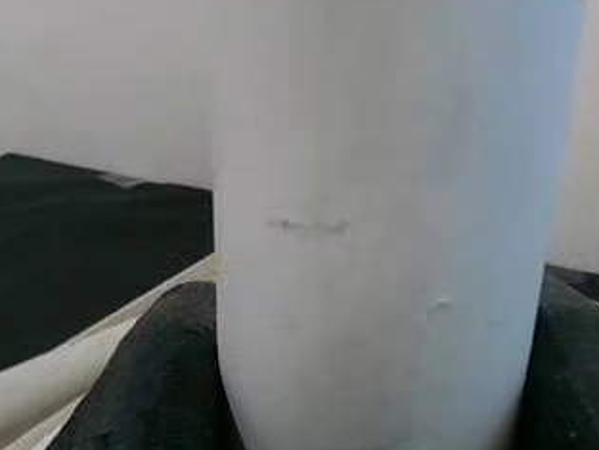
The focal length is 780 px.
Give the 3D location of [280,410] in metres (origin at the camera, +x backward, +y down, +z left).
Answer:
(-0.067, 0.016, 0.002)

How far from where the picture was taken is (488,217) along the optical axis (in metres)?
0.061

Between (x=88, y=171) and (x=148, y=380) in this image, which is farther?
(x=88, y=171)

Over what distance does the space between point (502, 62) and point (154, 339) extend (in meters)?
0.040

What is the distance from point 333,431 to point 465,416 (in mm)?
11

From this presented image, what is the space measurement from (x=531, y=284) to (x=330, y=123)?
24 millimetres

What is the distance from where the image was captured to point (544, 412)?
0.068 metres

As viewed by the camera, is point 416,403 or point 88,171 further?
point 88,171

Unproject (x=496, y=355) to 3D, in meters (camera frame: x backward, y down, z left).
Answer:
(-0.066, 0.011, -0.017)

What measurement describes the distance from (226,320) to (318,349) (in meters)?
0.011

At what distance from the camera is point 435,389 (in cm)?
6.4

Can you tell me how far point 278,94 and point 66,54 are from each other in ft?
2.667

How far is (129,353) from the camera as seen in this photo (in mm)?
73

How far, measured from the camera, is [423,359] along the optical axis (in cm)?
6.3

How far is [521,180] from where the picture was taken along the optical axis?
6.1 centimetres

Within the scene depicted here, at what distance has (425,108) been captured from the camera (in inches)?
2.26

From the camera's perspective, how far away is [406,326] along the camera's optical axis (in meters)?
0.062

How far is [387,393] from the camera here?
6.3 centimetres

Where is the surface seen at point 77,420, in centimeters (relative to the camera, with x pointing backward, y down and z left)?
(-6.8, 1.7, 1.9)

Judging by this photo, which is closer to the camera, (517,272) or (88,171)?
(517,272)
